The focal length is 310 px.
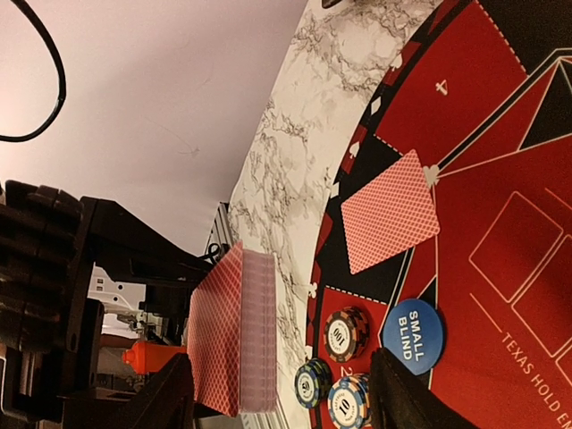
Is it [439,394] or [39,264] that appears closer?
[39,264]

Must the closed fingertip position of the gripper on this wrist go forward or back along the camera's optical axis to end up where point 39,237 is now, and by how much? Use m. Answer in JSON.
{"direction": "back", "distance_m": 0.047}

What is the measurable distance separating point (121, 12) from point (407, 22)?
1.427 feet

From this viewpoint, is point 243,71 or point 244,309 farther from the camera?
point 243,71

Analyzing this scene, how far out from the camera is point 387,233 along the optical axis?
209 mm

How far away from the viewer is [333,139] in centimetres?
29.5

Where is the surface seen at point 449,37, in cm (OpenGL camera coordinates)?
(12.0, 12.4, -17.1)

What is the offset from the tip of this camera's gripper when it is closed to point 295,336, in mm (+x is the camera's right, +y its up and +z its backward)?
(16, -75, -204)

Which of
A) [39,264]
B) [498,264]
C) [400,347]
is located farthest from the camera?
[400,347]

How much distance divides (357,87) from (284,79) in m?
0.200

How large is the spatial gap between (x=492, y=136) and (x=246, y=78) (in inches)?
17.79

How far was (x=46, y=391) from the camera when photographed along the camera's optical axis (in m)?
0.088

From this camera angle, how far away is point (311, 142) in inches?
13.21

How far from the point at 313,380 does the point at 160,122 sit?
49.3 centimetres

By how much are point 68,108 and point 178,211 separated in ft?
1.063

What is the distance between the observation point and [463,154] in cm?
15.9

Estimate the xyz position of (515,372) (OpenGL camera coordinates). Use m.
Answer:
(0.115, -0.078, -0.105)

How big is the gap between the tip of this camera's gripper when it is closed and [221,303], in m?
0.037

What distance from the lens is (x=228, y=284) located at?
0.115 meters

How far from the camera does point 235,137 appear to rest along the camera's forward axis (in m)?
0.580

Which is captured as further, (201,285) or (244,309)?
(201,285)

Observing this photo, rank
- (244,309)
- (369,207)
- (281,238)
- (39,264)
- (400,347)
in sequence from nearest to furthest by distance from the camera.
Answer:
(39,264)
(244,309)
(400,347)
(369,207)
(281,238)

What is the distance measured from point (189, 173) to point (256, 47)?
0.281 metres

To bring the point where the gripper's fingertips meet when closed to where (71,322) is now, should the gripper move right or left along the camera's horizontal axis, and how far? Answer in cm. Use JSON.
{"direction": "left", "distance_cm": 8.6}

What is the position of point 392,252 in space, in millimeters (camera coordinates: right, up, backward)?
(78, -28, -201)

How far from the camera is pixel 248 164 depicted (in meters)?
0.520

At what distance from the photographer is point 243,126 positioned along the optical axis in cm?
56.8
